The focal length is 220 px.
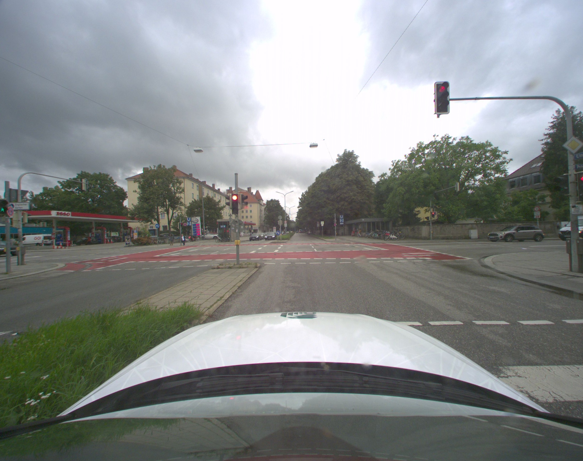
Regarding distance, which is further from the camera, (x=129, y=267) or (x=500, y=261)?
(x=129, y=267)

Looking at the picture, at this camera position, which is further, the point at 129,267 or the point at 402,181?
the point at 402,181

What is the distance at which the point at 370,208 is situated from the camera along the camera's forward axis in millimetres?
51409

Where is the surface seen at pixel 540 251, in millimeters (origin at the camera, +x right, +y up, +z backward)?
(13825, -1272, -12307)

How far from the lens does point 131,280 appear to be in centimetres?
765

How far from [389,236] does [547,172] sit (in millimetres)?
27238

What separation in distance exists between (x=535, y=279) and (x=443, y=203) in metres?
22.8

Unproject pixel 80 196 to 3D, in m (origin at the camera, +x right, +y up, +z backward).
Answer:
(-59.49, 8.93, -60.43)

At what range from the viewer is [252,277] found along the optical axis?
728 centimetres

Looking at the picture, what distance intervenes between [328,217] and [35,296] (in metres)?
46.9

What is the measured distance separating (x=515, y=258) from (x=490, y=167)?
1999cm

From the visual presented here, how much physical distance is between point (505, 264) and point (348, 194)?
38.2 meters

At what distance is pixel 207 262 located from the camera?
37.6 ft

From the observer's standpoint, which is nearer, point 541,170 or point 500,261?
point 500,261

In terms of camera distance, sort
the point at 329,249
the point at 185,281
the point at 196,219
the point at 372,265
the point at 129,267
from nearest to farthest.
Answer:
the point at 185,281
the point at 372,265
the point at 129,267
the point at 329,249
the point at 196,219

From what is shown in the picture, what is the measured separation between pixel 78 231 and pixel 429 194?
8840cm

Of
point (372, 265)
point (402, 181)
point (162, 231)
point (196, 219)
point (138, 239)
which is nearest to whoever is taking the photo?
point (372, 265)

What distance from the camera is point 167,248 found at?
79.7ft

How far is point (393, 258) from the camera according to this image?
1096cm

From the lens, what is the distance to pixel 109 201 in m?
58.8

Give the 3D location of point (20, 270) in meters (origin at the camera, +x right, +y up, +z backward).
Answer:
(-12.92, -1.90, -10.25)

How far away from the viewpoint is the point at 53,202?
62.1 m

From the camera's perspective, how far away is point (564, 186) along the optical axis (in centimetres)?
678
